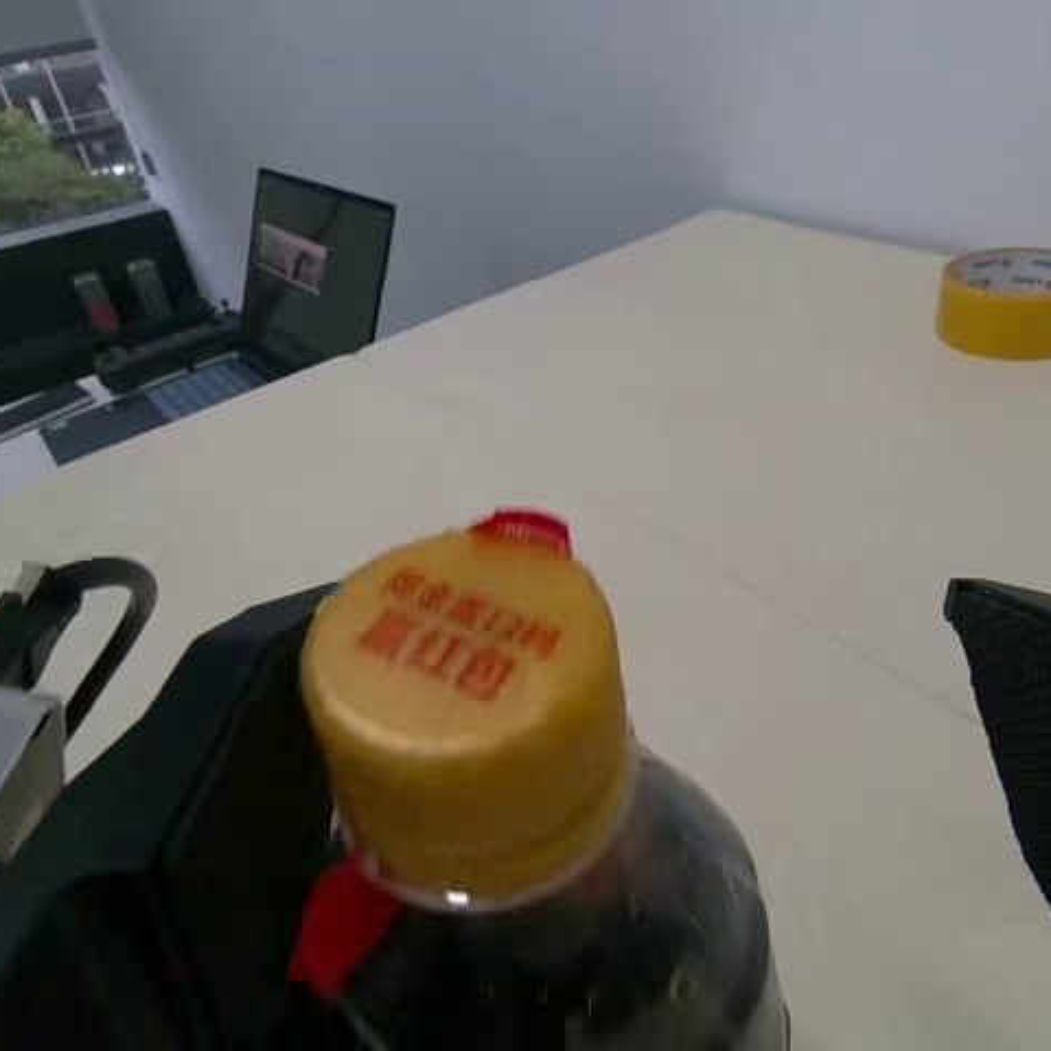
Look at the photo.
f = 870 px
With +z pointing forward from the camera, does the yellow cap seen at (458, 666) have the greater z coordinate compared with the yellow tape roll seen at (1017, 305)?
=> no
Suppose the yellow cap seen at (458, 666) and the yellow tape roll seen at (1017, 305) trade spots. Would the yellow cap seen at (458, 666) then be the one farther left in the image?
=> no
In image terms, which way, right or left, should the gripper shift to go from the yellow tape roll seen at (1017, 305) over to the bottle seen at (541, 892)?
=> left
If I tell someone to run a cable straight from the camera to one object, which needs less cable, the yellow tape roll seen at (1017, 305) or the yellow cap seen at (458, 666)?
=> the yellow cap
